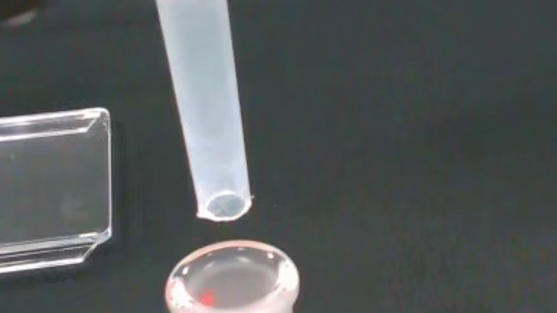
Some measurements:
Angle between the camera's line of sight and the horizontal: 34°
